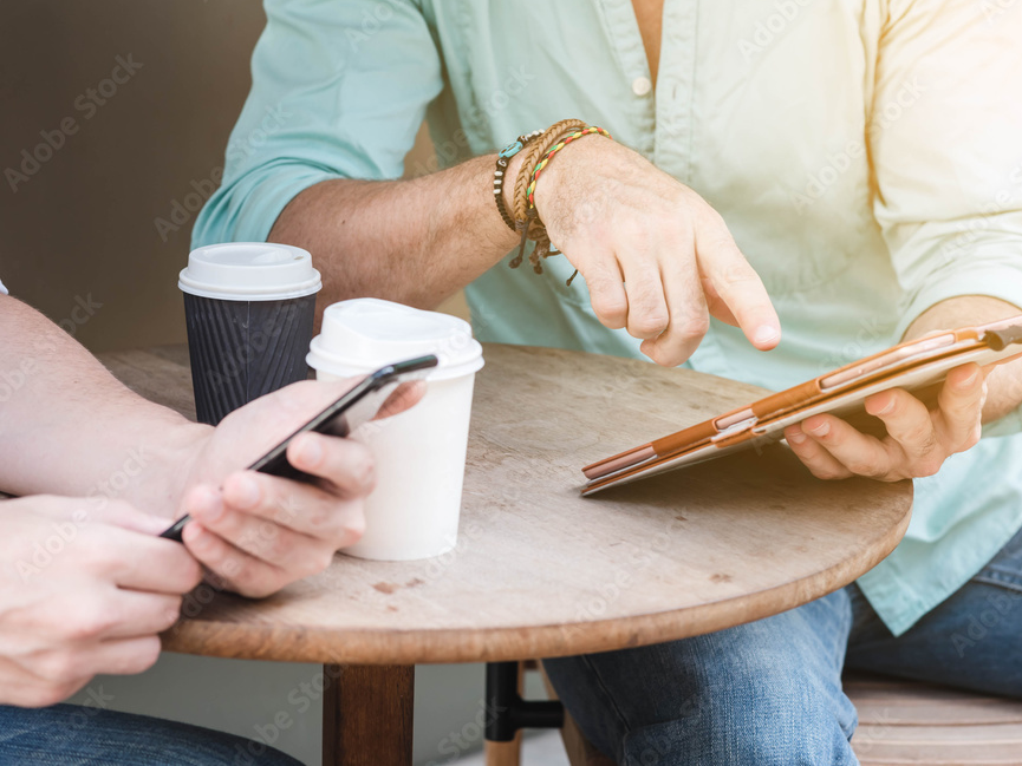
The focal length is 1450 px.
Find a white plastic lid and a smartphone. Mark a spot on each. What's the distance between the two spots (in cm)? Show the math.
White plastic lid: at (390, 340), depth ≈ 69.3 cm
Smartphone: at (336, 419), depth ≈ 62.7 cm
Difference in the image plane ≈ 4.0 cm
Depth difference = 69.3 − 62.7 = 6.6 cm
Distance = √(difference in the image plane² + depth difference²) = √(4.0² + 6.6²) = 7.7 cm
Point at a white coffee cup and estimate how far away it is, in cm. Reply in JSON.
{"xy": [410, 432], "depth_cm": 70.3}
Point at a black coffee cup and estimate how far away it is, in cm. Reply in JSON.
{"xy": [247, 321], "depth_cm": 81.1}
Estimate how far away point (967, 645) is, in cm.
108.4
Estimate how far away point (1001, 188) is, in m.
1.17
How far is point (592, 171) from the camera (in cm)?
90.4
